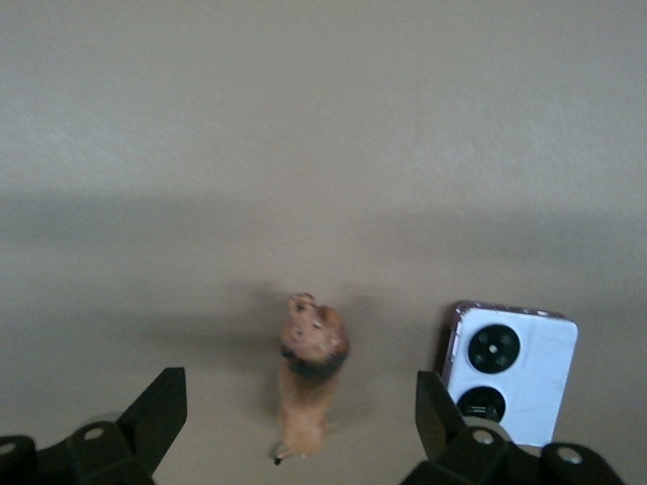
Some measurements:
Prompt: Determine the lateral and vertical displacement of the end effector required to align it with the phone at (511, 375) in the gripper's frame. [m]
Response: Move 0.121 m to the right and 0.021 m down.

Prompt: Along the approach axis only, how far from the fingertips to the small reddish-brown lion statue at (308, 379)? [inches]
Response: 0.8 in forward.

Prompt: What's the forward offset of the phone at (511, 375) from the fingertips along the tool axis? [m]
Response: It's 0.069 m.

